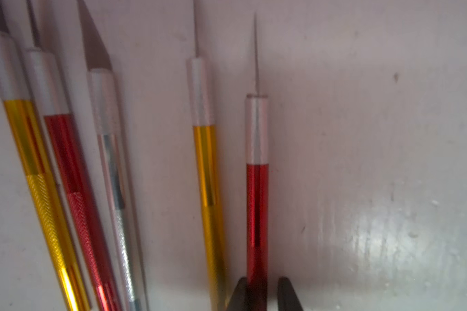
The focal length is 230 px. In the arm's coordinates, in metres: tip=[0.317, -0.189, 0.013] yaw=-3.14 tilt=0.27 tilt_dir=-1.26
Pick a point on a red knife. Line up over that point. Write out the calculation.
Red knife: pixel (257, 191)
Going straight down, the gripper lands at: (262, 292)
Error right in the picture ≈ -0.002 m
Error up in the picture ≈ 0.042 m
Picture right, in the arm's axes = (cos(yaw), sin(yaw)) = (cos(-3.14), sin(-3.14)) = (-1.000, -0.002)
Picture up, in the arm's axes = (-sin(yaw), cos(yaw)) = (0.002, -1.000)
Move = error right * picture right + error up * picture up = -0.002 * (-1.000, -0.002) + 0.042 * (0.002, -1.000) = (0.002, -0.042) m
Goal = tip + move = (0.317, -0.189) + (0.002, -0.042) = (0.319, -0.231) m
Distance to move = sqrt(0.002^2 + (-0.042)^2) = 0.042 m
Lined up to begin with (within 0.02 m)? 0.042 >= 0.02, so no
